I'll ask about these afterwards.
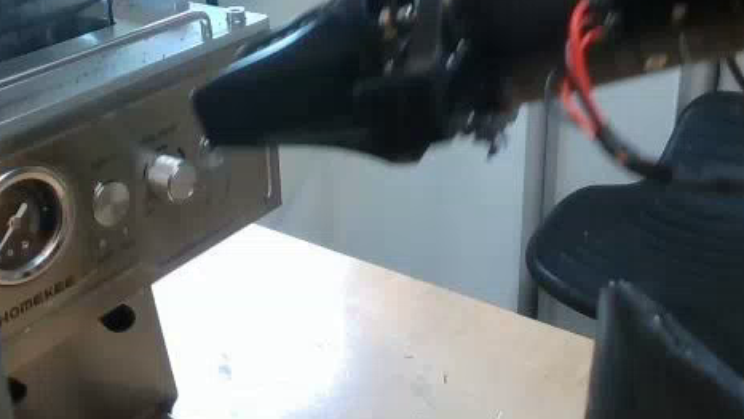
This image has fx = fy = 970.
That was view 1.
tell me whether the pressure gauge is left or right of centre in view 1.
Left
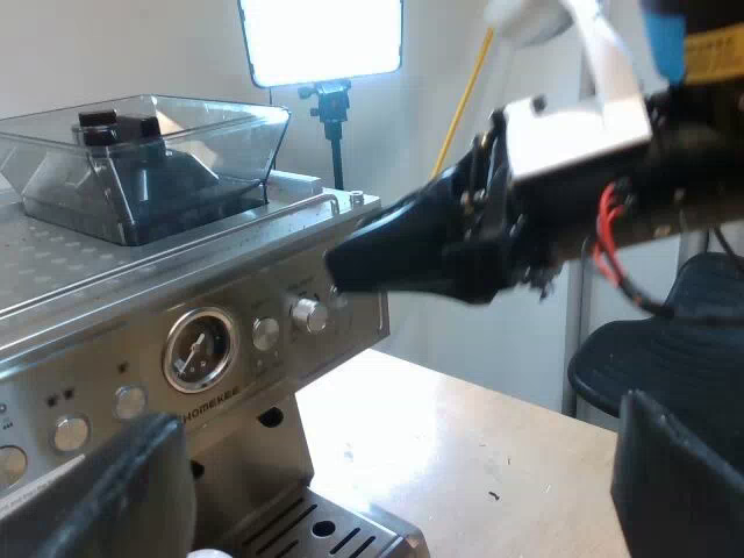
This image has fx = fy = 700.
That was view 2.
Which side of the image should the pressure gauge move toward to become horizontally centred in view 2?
Right
